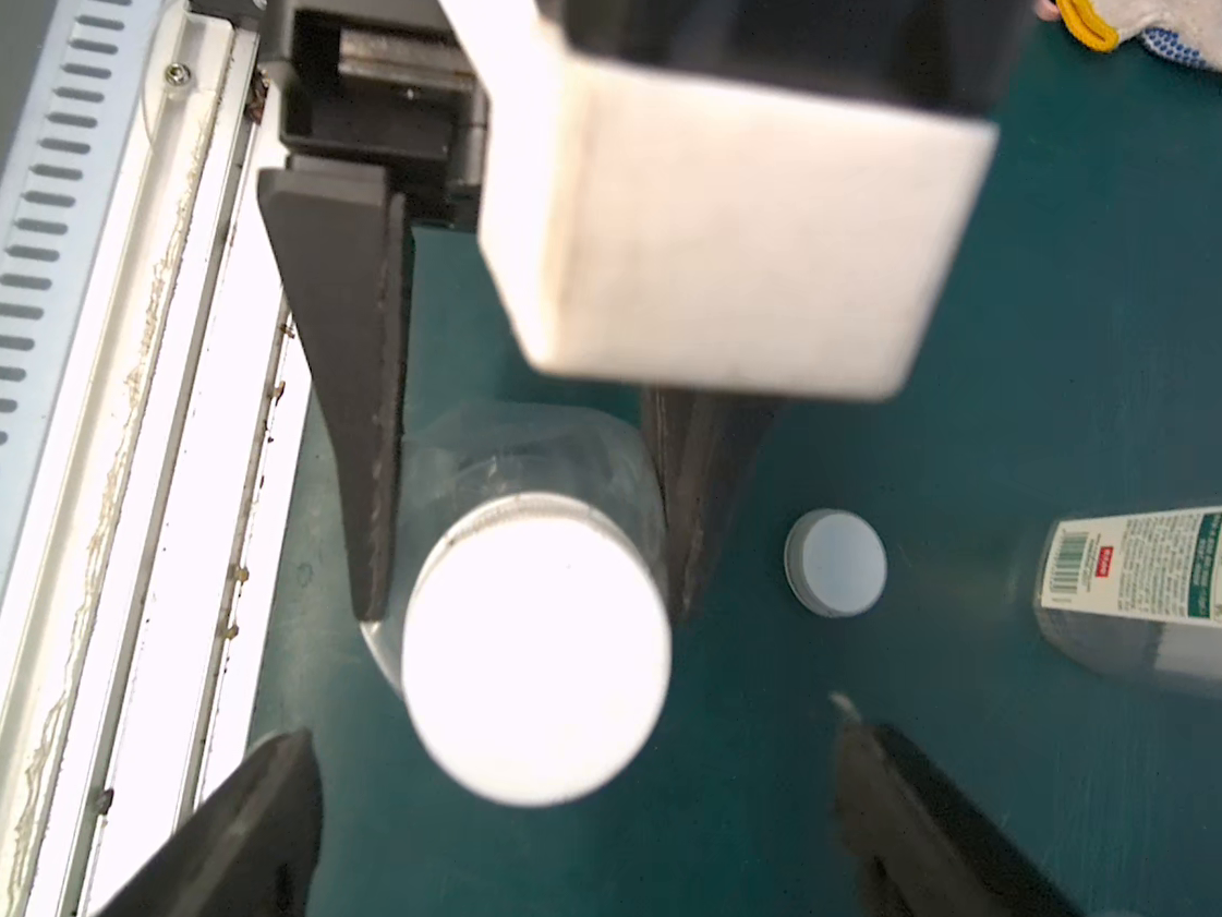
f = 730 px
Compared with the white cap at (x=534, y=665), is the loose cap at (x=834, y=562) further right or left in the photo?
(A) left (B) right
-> B
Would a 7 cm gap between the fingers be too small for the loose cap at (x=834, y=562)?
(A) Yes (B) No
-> B
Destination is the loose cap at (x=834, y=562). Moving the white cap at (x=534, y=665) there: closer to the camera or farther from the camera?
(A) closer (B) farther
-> B
